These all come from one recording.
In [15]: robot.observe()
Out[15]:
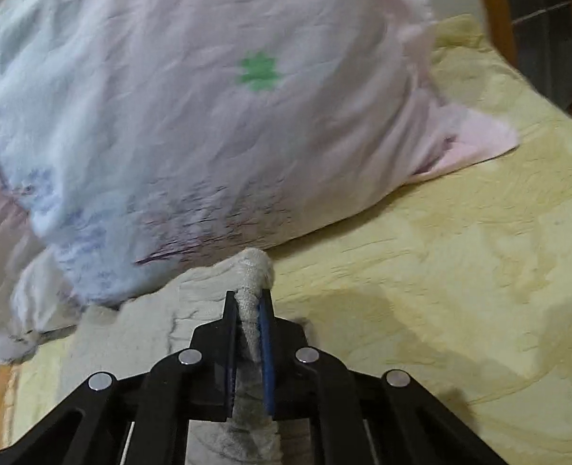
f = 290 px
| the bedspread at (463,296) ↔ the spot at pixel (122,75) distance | 9.5 inches |
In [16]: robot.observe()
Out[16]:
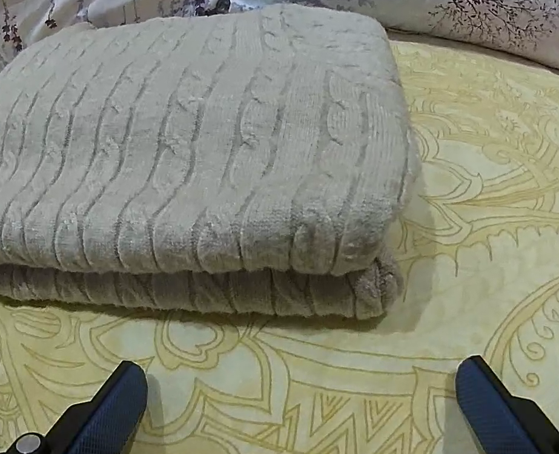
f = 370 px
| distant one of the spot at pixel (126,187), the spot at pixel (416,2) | The spot at pixel (416,2) |
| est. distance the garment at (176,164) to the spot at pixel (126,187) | 0.7 inches |
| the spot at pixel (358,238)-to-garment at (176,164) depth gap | 1.2 inches |
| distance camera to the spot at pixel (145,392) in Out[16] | 4.0 inches |
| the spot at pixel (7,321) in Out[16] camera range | 4.8 inches |
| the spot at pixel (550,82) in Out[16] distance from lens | 9.6 inches |
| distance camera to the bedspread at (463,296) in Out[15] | 6.0 inches |
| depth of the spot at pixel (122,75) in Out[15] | 5.2 inches |
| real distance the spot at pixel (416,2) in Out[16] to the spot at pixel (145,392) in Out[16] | 12.3 inches |
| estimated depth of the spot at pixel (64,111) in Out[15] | 5.8 inches |
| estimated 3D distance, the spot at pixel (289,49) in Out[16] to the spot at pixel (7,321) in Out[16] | 6.8 inches |
